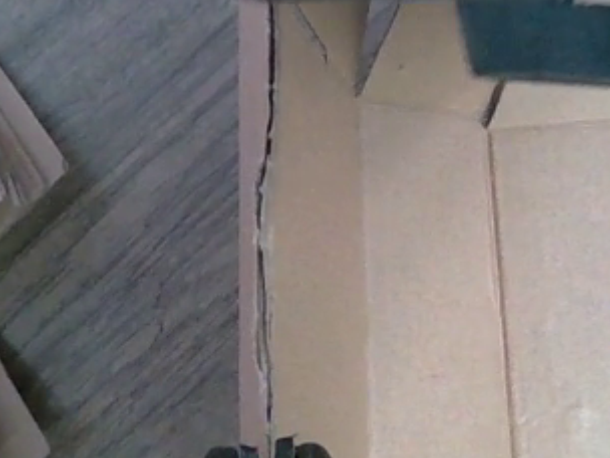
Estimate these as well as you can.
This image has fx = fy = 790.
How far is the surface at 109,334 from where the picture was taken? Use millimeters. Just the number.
261
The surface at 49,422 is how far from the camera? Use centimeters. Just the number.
25.8
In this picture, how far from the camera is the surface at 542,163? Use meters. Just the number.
0.238
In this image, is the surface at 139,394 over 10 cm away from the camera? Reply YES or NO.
YES
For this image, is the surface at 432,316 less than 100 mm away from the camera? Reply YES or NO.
NO
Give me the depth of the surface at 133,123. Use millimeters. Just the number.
276
